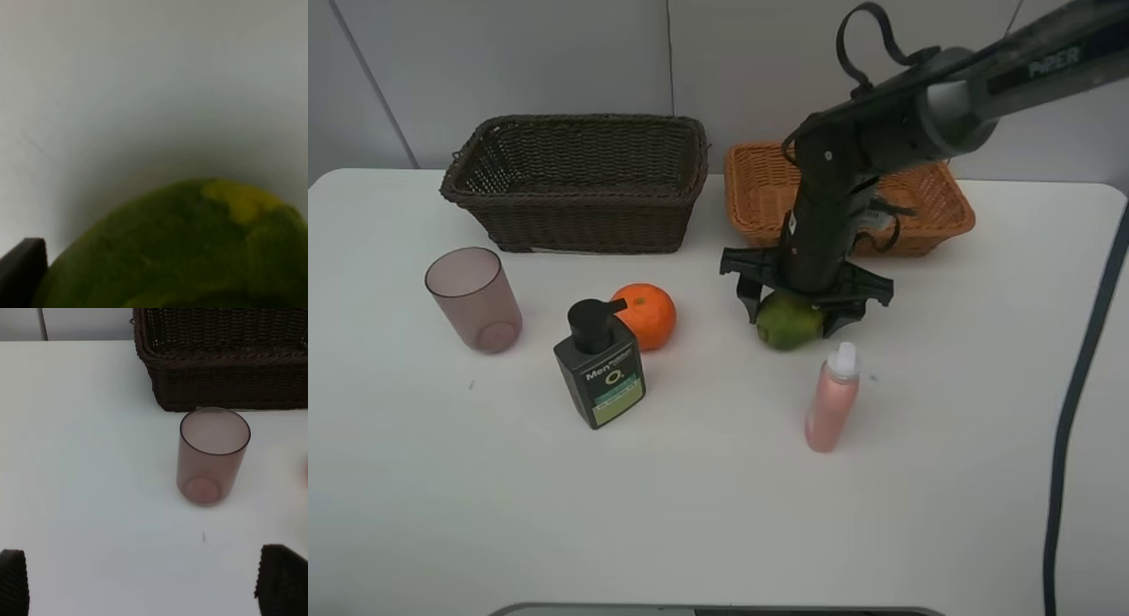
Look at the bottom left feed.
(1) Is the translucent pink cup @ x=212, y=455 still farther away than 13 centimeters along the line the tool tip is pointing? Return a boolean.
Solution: true
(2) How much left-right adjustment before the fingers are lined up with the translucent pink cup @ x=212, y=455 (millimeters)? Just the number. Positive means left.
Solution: -73
